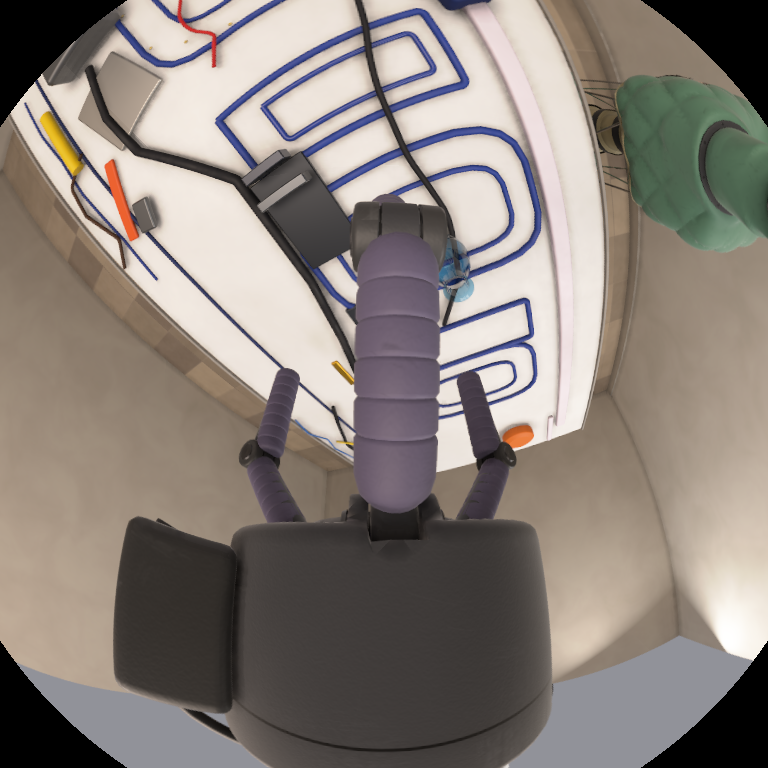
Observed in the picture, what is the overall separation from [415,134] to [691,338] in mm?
1616

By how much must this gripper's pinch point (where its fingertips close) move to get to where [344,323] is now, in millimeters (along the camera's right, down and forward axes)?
(-95, -124, 533)

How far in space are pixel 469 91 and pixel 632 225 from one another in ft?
4.84

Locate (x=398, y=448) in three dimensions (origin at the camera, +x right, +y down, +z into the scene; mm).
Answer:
(2, 9, 38)

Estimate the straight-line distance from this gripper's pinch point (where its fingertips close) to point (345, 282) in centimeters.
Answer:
49.4

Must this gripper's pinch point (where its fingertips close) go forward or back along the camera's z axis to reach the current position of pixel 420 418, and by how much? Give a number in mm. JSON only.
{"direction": "back", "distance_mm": 90}

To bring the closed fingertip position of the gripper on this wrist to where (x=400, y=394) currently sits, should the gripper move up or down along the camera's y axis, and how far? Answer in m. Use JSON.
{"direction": "down", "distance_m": 0.025}

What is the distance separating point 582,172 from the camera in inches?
13.55

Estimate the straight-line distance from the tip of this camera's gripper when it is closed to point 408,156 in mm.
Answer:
426

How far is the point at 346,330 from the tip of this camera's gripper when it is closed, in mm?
568

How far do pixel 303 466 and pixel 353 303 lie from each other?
8.595 ft

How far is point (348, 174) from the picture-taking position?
389mm

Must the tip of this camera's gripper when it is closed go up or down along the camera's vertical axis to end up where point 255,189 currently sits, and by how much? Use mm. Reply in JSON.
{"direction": "up", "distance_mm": 333}

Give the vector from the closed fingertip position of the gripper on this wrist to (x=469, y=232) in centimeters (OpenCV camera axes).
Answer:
(17.3, -28.1, 35.5)

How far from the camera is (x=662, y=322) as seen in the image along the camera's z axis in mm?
1021

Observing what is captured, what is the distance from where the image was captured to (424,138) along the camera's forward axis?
0.34 metres

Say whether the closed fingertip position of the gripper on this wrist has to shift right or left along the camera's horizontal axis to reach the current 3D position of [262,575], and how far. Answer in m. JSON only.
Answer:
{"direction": "left", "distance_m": 0.019}

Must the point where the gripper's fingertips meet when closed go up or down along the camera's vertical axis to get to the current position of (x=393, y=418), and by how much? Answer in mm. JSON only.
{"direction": "down", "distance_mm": 28}

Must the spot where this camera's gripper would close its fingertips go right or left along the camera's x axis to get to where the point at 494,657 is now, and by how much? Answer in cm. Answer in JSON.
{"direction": "right", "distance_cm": 1.8}

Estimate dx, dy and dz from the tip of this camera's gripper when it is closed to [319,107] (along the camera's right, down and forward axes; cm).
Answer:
(-10.6, -43.7, 16.2)
